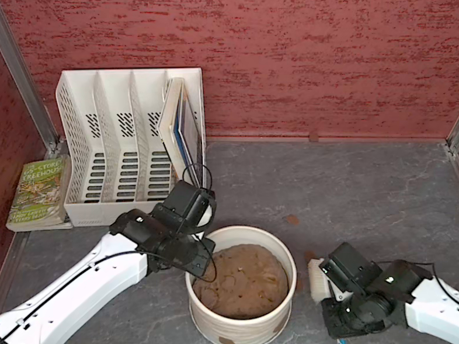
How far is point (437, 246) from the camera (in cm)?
101.9
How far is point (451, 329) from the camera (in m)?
0.519
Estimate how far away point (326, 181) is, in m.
1.153
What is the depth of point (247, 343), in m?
0.794
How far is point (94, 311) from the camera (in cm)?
50.7
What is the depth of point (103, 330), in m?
0.884
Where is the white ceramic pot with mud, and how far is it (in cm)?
(241, 300), 80.8 cm
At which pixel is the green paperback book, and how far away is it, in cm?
(40, 202), 104.4 cm
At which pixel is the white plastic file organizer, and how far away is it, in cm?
(115, 160), 117.6 cm
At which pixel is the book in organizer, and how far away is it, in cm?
(180, 130), 91.0 cm
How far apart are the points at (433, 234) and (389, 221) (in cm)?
10.4
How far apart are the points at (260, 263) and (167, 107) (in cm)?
40.5
